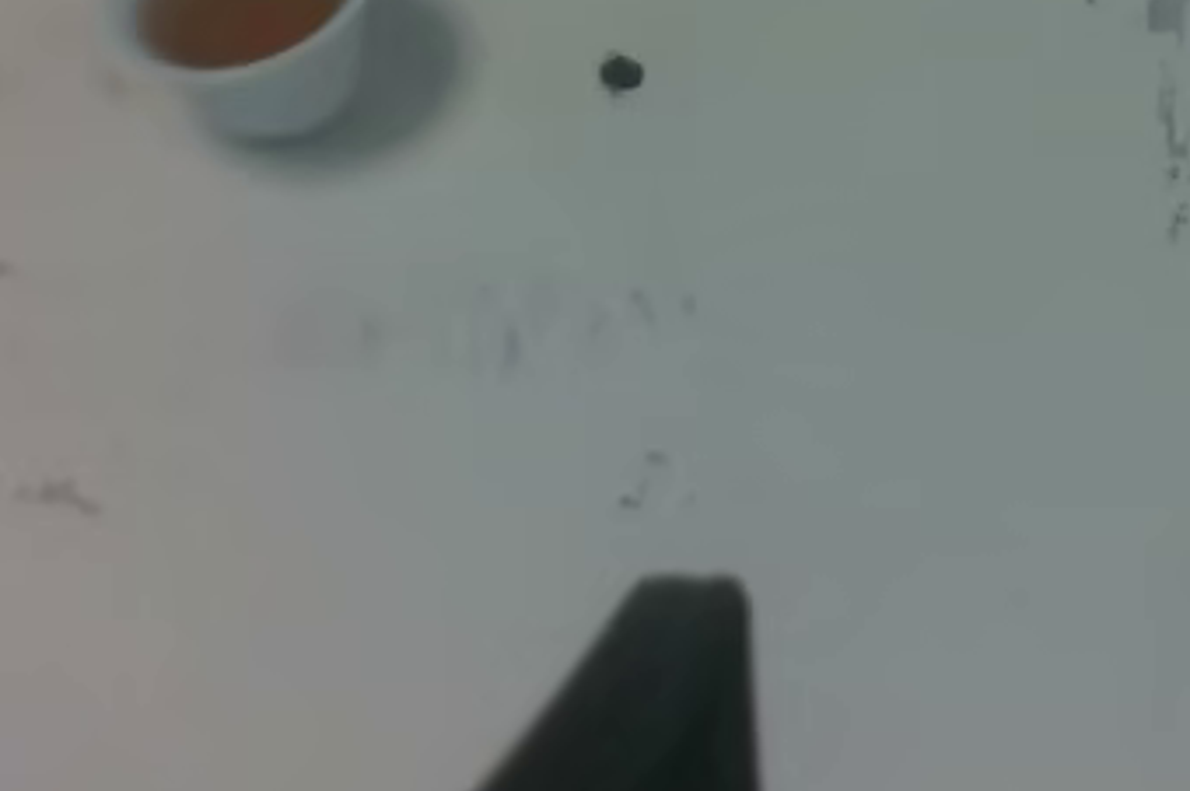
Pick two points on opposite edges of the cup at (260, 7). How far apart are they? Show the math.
Physical span ≈ 5.3 cm
Opposite edges: (110, 7), (365, 7)
Span in the image = 365 − 110 = 255 px
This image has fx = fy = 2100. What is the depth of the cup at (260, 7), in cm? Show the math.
Distance from the camera = focal length × physical span / span in the image = 2100 × 5.3 / 255 = 43.6 cm
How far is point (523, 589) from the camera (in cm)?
40.3
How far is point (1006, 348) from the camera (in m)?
0.43
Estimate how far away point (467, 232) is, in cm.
45.6
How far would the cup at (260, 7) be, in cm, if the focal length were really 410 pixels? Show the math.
Distance from the camera = focal length × physical span / span in the image = 410 × 5.3 / 255 = 8.5 cm
